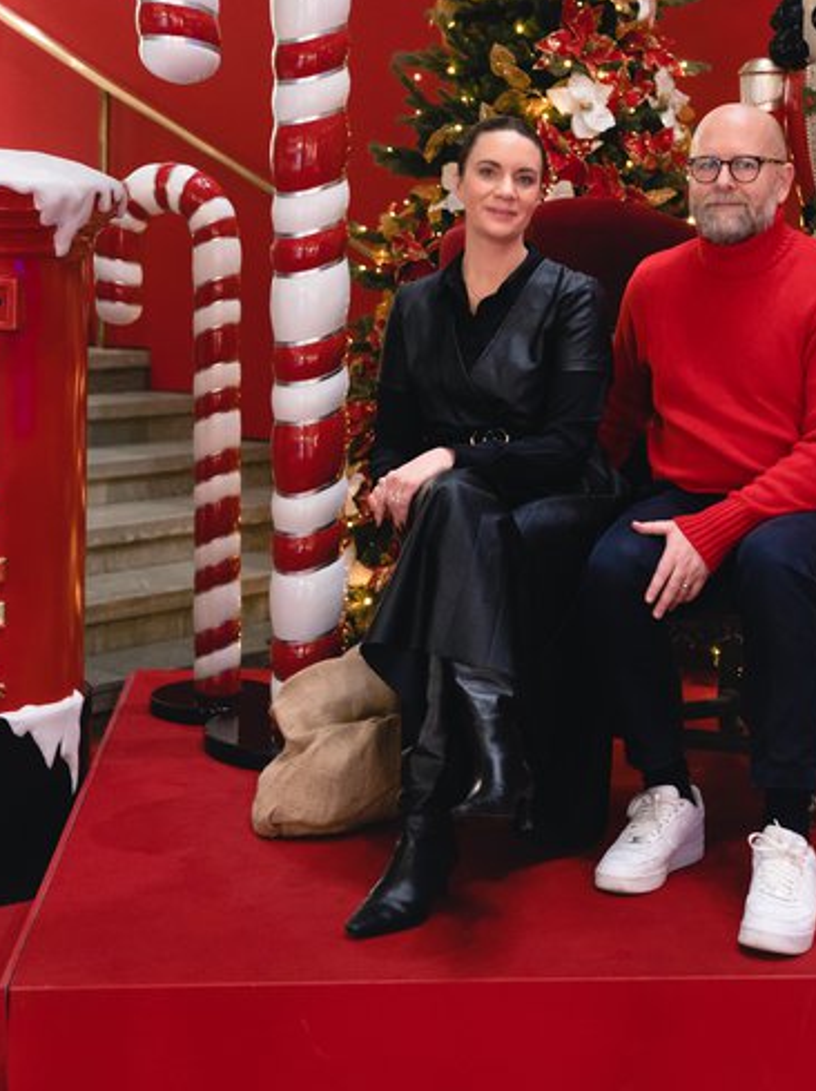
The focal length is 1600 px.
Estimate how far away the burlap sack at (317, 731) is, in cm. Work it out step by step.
Edges: (325, 660), (325, 836)
True size ~ 31.9 cm
Size in pixels = 836 - 660 = 176 px
Depth = focal length * true size / size in pixels = 1600 * 31.9 / 176 = 290.0 cm
